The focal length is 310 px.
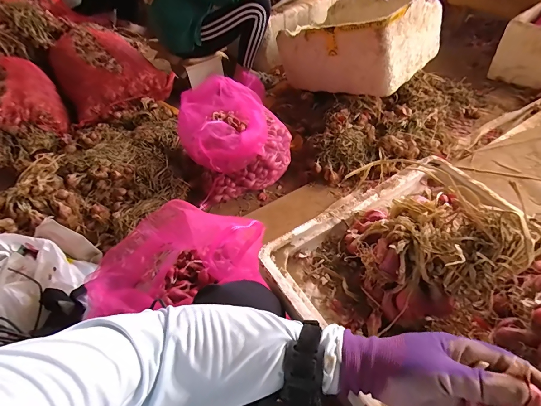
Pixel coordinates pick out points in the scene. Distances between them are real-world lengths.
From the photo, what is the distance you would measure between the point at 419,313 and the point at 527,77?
5.130ft

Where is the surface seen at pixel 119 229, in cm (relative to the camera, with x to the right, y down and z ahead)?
(-45.2, 7.9, 92.7)

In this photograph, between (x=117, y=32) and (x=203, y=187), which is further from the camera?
(x=117, y=32)

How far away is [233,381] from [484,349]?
0.746 ft

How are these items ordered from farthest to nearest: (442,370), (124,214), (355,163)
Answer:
1. (355,163)
2. (124,214)
3. (442,370)

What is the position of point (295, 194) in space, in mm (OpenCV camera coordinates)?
(88, -30, 1096)

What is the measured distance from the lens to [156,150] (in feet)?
3.748

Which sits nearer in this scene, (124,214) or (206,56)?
(124,214)

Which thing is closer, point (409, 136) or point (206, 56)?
point (409, 136)

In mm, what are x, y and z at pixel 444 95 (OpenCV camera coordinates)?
(758, -467, 1347)

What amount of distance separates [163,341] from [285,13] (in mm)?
1709

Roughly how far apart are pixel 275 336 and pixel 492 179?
3.497ft

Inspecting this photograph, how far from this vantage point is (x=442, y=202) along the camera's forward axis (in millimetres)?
415

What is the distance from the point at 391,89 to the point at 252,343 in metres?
1.188

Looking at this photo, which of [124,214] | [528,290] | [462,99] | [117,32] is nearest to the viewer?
[528,290]

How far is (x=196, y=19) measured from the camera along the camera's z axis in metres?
1.332

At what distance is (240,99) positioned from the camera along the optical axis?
1.045m

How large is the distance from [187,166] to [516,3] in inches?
73.36

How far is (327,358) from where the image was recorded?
0.287 metres

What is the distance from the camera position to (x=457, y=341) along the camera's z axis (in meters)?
0.279

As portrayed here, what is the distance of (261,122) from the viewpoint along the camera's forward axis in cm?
97.0

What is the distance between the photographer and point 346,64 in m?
1.285

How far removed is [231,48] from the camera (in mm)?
1856
